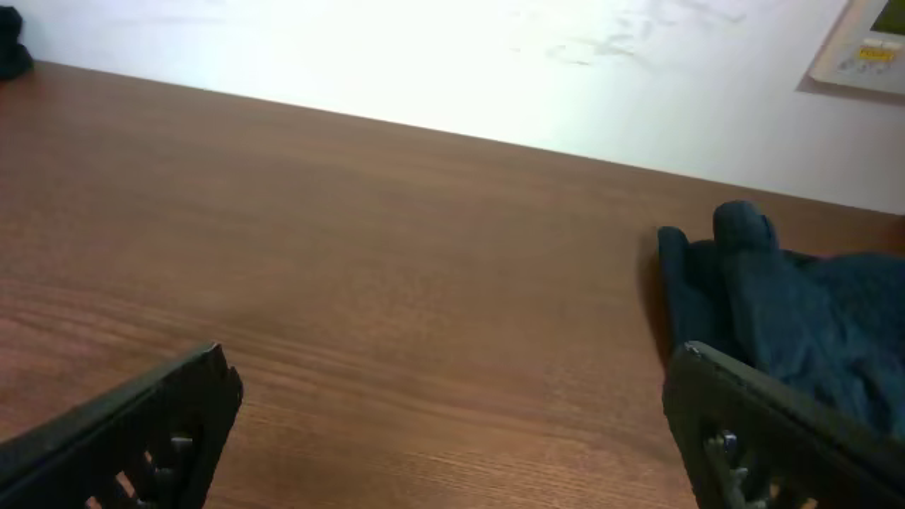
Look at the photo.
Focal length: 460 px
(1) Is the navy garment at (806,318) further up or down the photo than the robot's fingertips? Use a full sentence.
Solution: In the photo, the navy garment at (806,318) appears further up.
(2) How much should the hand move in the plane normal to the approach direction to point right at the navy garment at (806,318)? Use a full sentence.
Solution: The sideways and vertical offset from the gripper's axis to the navy garment at (806,318) is 9.1 in to the right and 3.5 in down.
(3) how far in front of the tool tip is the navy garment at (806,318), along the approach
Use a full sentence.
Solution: To be level with the navy garment at (806,318), the gripper must still advance 7.1 in.
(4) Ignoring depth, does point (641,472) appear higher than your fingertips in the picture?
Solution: No.
